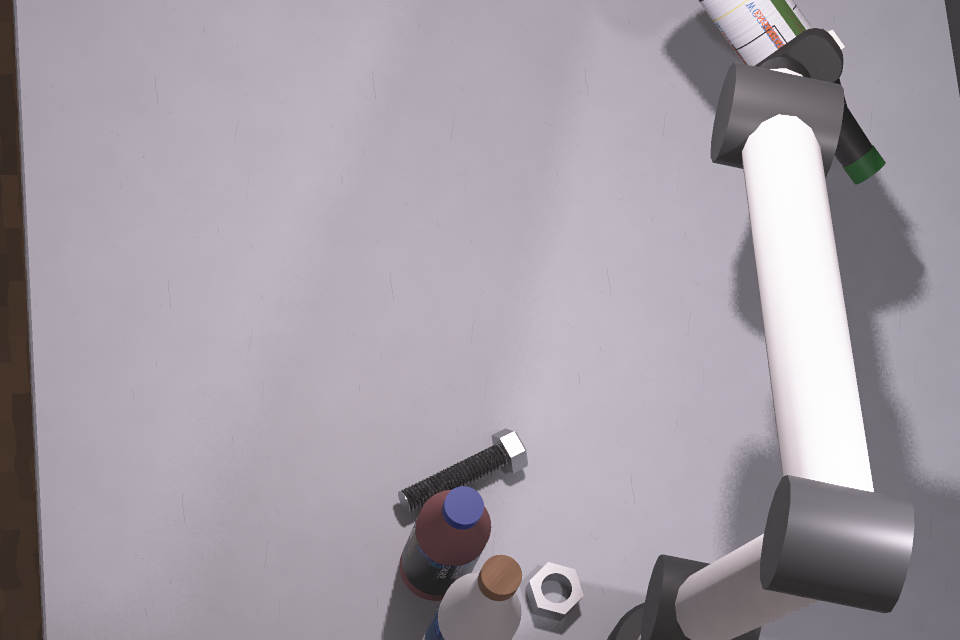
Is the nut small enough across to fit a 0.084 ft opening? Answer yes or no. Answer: no
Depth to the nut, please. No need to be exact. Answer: about 9 ft
